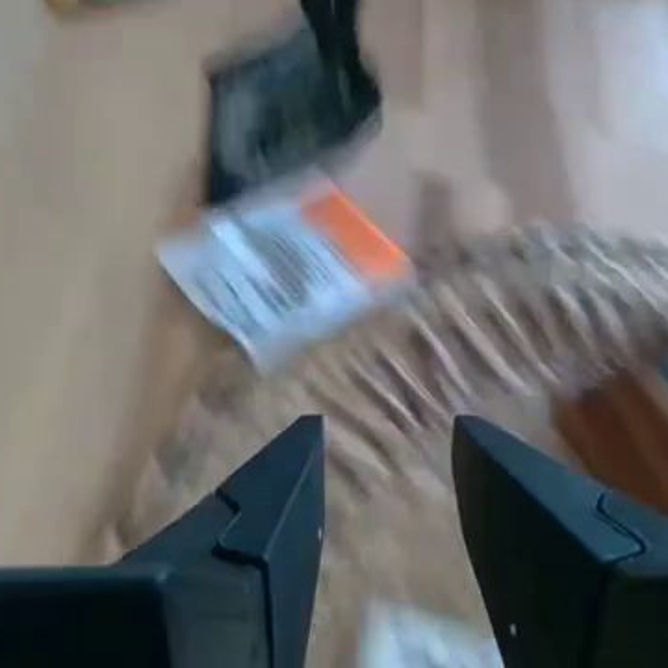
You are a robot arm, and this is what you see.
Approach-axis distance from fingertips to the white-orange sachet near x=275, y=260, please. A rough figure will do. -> 14cm
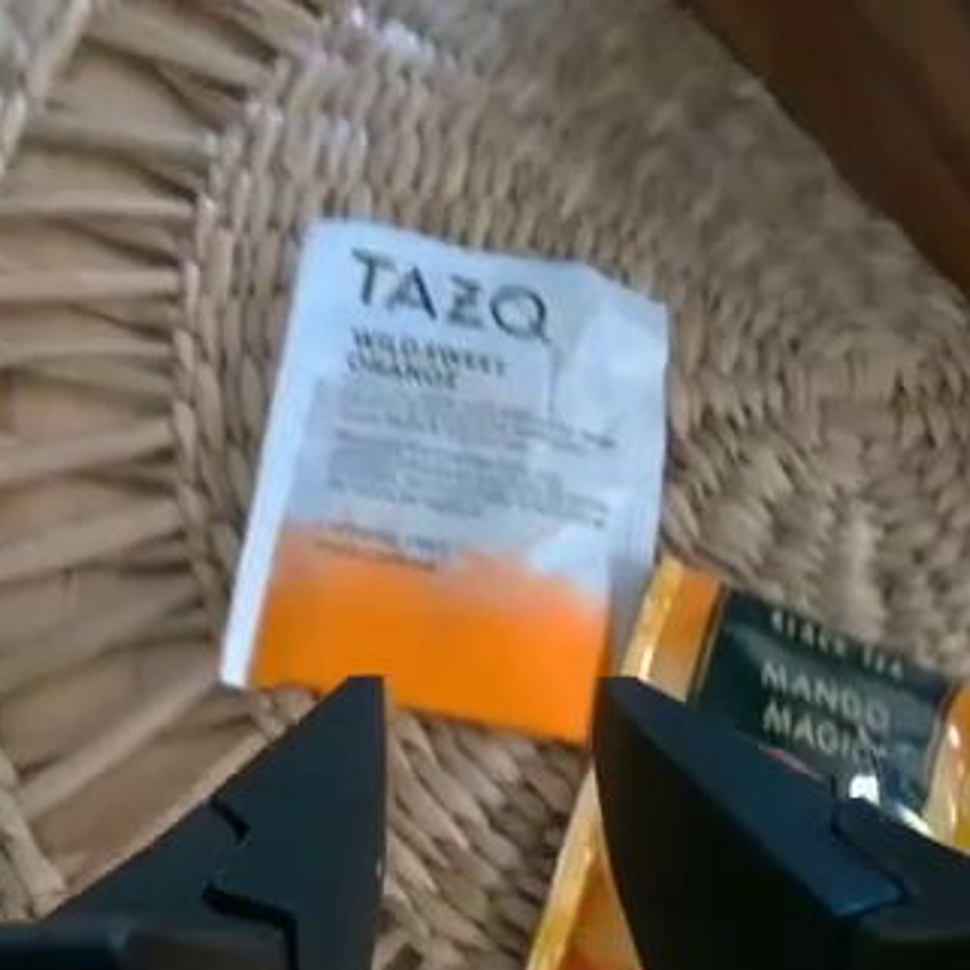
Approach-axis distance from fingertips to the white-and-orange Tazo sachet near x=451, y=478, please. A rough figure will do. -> 6cm
